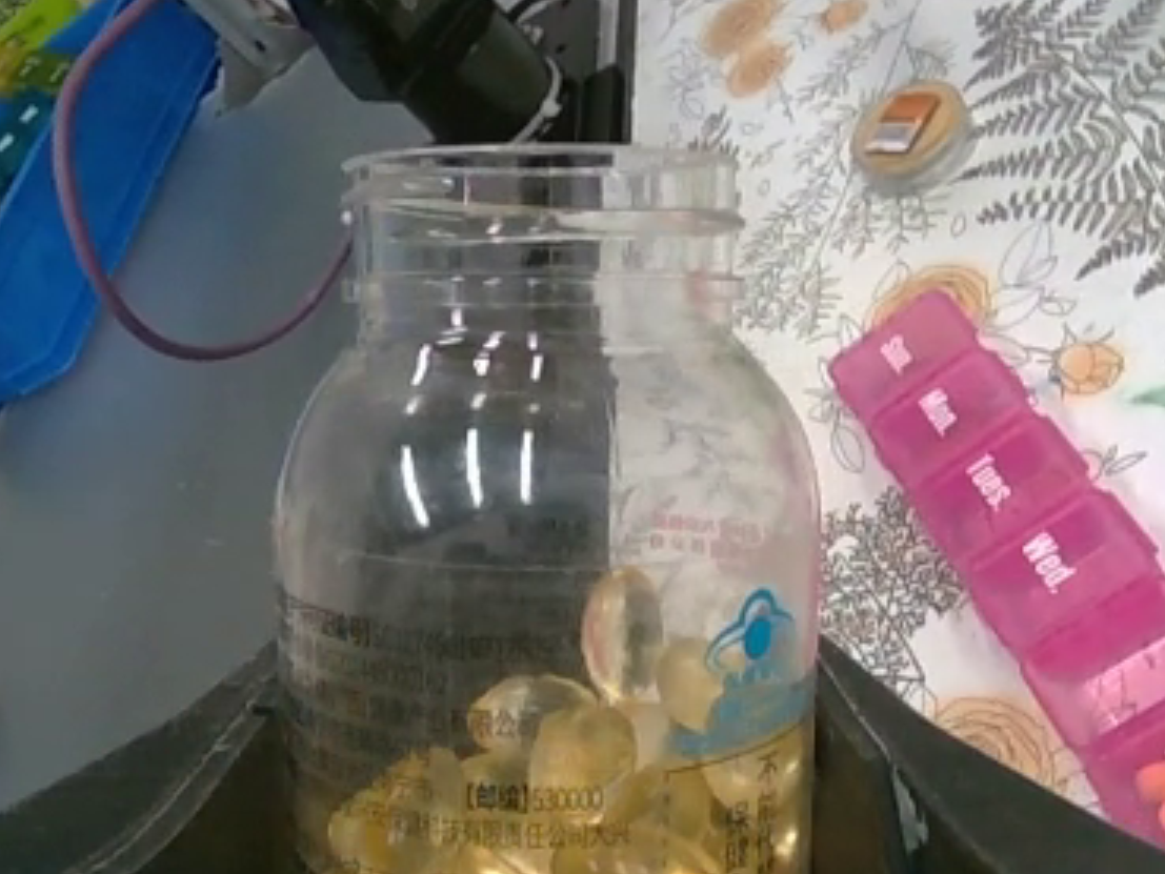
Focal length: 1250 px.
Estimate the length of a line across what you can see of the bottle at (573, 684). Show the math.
Actual size ≈ 4.6 cm
Edge pixels: (285, 691), (809, 680)
Size in pixels = √((809 − 285)² + (691 − 680)²) = 524 px
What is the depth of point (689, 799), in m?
0.10
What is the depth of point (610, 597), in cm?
9.7
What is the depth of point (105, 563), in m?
0.62
